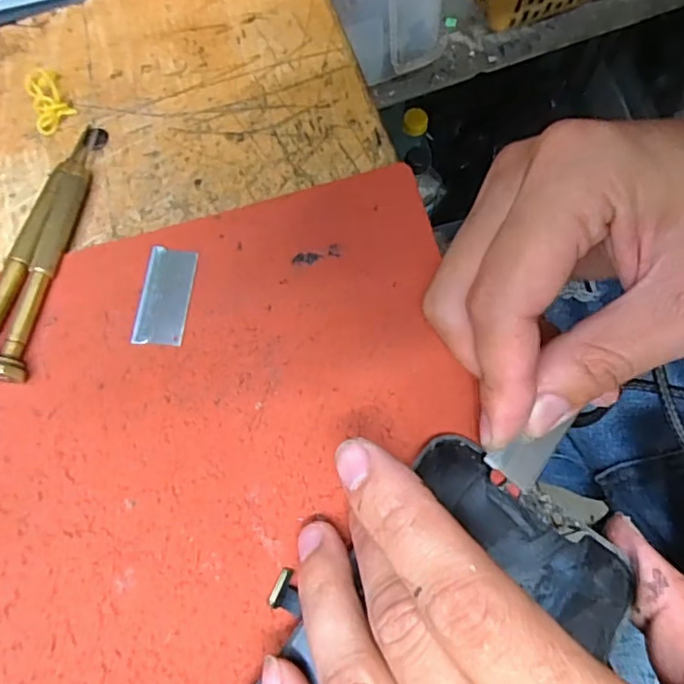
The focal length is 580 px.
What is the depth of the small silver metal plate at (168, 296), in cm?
21.6
